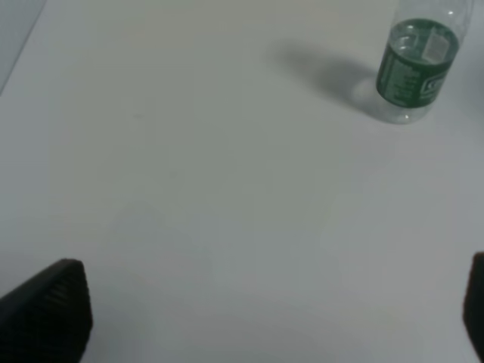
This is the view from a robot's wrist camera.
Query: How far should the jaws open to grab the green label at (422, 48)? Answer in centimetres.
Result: 5.5 centimetres
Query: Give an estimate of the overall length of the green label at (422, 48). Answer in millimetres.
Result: 80 millimetres
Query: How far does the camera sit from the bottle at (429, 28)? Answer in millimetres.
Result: 375 millimetres
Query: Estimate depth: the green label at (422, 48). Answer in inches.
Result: 15.0 inches
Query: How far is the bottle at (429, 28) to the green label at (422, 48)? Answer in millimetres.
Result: 16 millimetres
